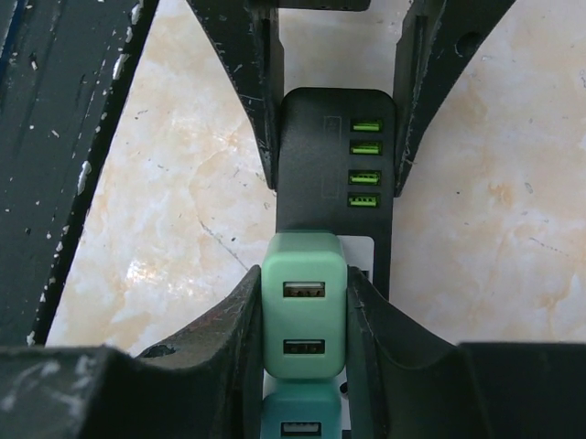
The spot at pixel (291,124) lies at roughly 6 in from the camera.
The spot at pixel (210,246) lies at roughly 9 in from the camera.
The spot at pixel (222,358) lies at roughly 3 in from the camera.
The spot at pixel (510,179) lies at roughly 8 in from the camera.
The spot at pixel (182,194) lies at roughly 9 in from the camera.
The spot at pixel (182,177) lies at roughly 9 in from the camera.
